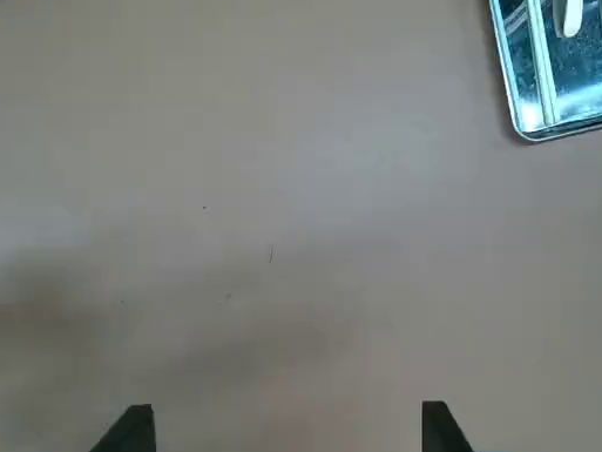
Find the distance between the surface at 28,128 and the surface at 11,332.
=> 24.8 cm
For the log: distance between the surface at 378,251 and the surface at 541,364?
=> 23.9 cm
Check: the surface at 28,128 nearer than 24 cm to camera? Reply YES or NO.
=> NO
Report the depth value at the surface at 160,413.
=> 55.5 cm
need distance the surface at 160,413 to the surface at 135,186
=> 27.9 cm
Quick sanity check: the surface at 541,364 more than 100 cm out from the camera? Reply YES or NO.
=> NO
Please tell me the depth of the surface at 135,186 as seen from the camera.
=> 54.0 cm
